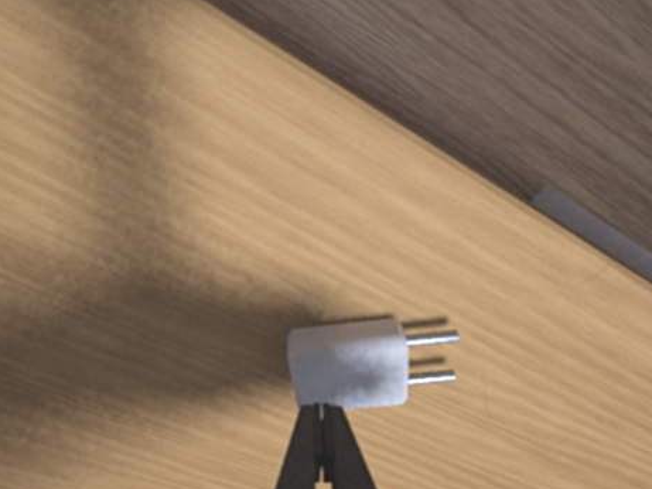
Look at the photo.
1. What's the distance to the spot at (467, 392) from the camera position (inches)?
6.8 inches.
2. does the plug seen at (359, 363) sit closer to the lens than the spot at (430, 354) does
Yep.
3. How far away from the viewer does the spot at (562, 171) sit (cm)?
87.5 centimetres.
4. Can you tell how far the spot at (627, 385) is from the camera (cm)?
17.8 centimetres.
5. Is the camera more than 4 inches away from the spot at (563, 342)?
Yep.
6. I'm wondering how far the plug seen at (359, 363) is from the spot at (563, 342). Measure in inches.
3.2 inches.
